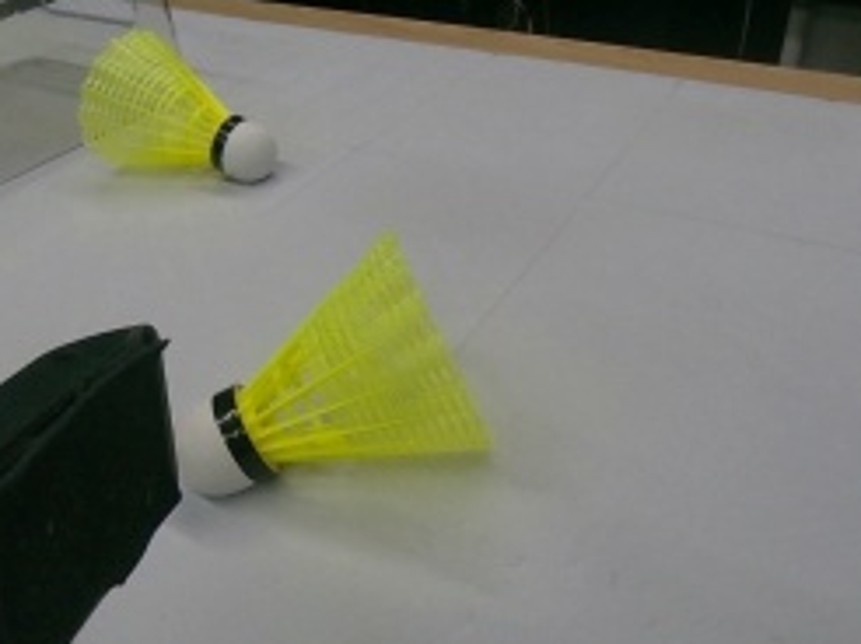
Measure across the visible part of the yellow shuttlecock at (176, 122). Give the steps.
True span ≈ 4.8 cm
Edges: (137, 166), (208, 88)
Span in the image = sqrt((208 - 137)^2 + (166 - 88)^2) = 105 px
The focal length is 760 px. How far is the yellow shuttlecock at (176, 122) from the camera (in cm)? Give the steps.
Depth = focal length * true span / span in the image = 760 * 4.8 / 105 = 34.7 cm
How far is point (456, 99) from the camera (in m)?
0.42
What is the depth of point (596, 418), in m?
0.23
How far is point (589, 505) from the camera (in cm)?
20.1
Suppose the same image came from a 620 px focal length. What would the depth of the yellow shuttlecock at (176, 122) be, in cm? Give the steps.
Depth = focal length * true span / span in the image = 620 * 4.8 / 105 = 28.3 cm
